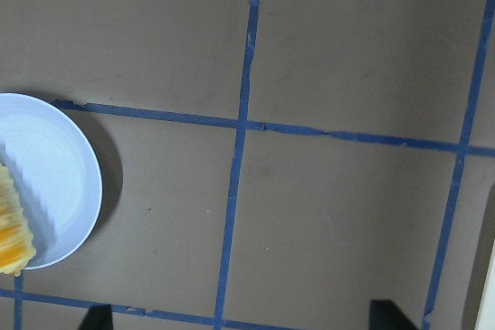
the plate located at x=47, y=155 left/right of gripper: Left.
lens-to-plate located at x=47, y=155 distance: 0.487 metres.
